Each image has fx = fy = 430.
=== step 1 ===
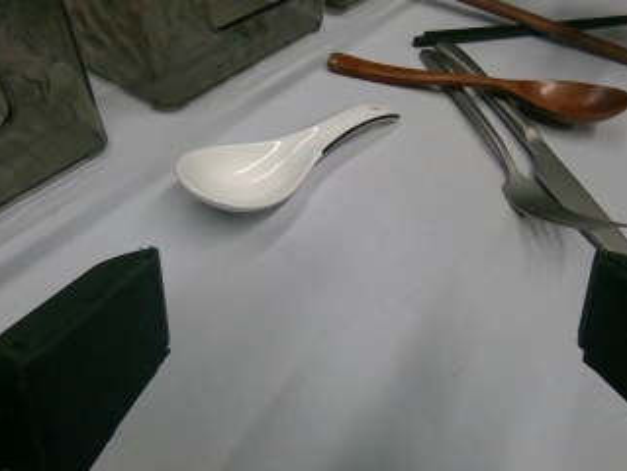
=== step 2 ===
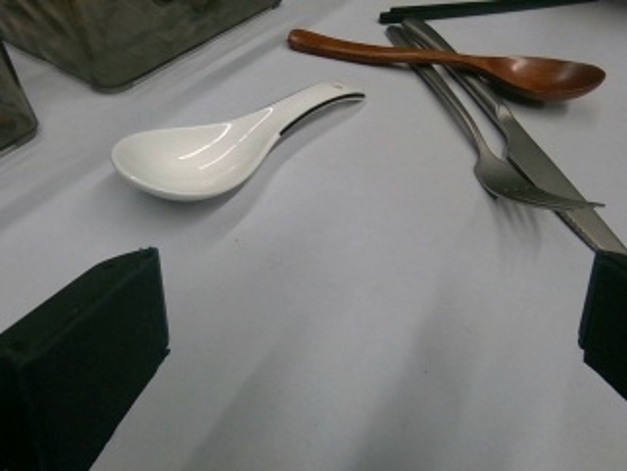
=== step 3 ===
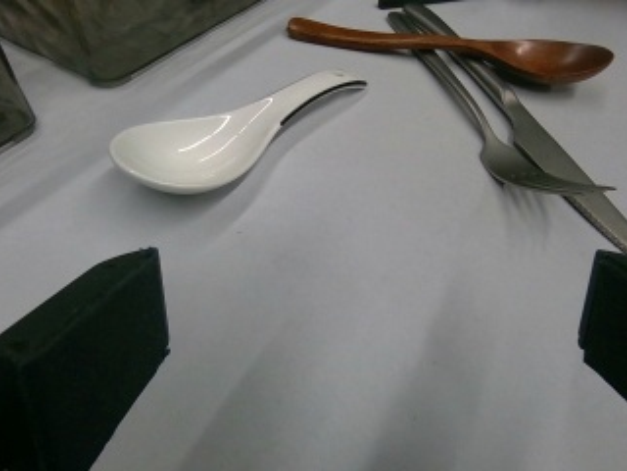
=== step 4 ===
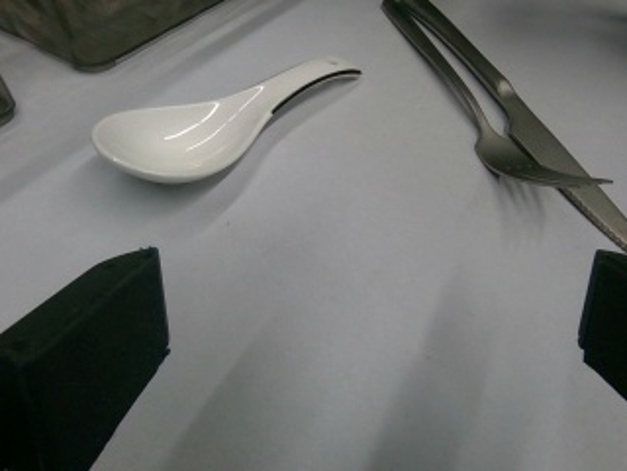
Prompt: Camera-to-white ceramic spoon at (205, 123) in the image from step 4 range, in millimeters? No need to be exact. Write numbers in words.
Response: one hundred seventy-one millimetres

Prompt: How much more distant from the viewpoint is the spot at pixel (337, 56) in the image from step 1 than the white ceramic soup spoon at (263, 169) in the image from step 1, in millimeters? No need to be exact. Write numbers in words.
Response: seventy-seven millimetres

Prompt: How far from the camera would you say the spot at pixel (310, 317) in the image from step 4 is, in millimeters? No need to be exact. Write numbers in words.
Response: one hundred thirty-six millimetres

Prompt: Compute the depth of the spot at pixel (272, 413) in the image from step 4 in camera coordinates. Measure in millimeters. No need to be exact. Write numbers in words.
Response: one hundred eighteen millimetres

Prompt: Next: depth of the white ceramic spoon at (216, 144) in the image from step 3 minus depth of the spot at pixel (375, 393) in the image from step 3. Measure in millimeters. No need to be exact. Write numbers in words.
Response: forty-nine millimetres

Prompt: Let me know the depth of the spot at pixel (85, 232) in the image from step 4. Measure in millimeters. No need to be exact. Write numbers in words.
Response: one hundred forty-seven millimetres

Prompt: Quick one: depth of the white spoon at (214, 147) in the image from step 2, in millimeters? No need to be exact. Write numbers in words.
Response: one hundred seventy-eight millimetres

